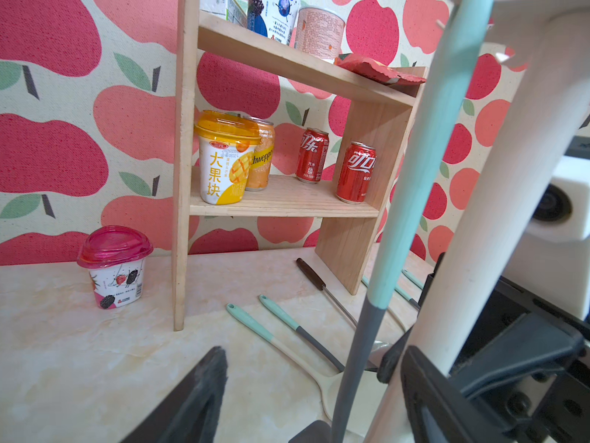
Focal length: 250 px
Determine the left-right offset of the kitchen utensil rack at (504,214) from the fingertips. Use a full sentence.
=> With respect to the gripper tips, the lateral displacement of the kitchen utensil rack at (504,214) is 5.3 centimeters to the right.
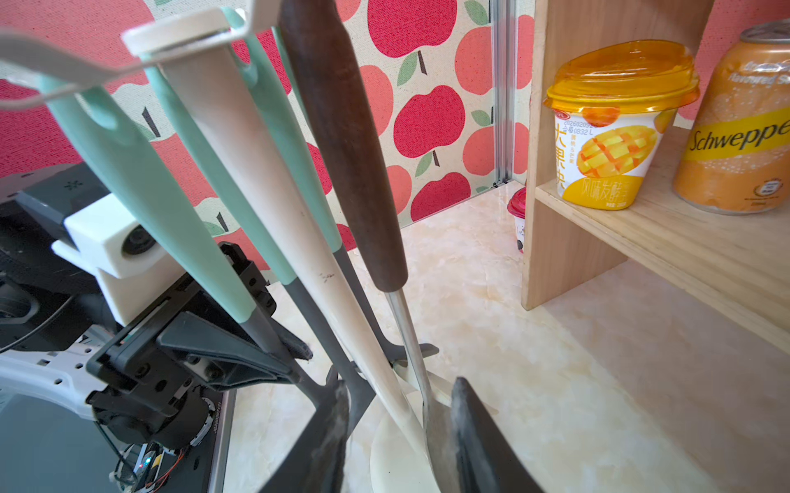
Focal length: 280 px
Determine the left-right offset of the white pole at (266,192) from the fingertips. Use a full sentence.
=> With respect to the gripper tips, the lateral displacement of the white pole at (266,192) is 4.9 centimeters to the left.
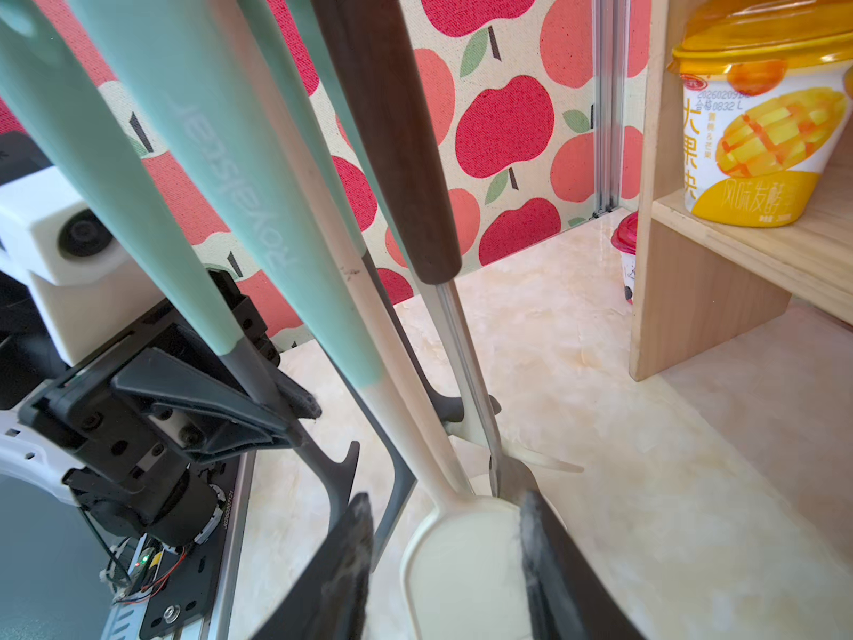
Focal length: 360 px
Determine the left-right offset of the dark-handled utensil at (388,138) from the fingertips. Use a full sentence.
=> With respect to the gripper tips, the lateral displacement of the dark-handled utensil at (388,138) is 1.6 centimeters to the left.
